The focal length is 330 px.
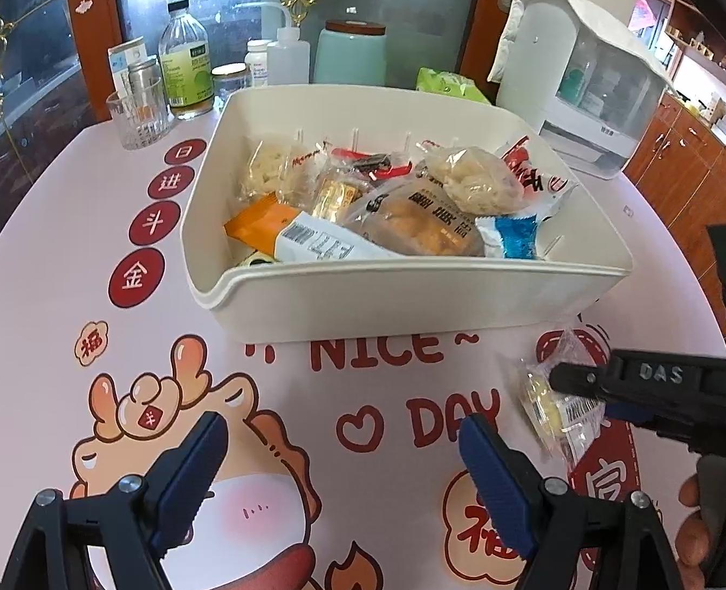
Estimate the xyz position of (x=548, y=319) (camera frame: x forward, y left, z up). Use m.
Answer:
(0.247, -0.156, -0.017)

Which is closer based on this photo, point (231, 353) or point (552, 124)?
point (231, 353)

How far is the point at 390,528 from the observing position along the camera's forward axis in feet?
0.517

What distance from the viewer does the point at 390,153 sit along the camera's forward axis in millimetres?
361

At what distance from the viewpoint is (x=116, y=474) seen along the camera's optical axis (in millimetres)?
145

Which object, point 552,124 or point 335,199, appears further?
point 552,124

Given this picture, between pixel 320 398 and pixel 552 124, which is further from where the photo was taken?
pixel 552 124

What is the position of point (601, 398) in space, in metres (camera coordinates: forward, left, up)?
(0.143, -0.134, -0.053)

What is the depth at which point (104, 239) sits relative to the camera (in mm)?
254

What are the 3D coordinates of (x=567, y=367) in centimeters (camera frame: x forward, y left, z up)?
(17.3, -12.7, -4.1)

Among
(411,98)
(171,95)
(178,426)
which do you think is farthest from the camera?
(171,95)

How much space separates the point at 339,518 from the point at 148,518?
0.445ft

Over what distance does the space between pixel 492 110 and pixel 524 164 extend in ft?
0.323

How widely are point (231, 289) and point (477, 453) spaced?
124mm

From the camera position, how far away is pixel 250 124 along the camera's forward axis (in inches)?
11.74

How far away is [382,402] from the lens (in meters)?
0.204

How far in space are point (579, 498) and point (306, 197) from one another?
262 millimetres

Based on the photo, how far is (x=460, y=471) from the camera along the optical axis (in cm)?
18.3

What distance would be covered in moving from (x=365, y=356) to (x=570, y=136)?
19.04 inches

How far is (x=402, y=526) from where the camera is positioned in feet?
0.522

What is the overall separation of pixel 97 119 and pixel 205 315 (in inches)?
22.24

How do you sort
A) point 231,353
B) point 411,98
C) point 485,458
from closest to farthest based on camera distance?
point 485,458 < point 231,353 < point 411,98

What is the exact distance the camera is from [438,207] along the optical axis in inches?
9.89
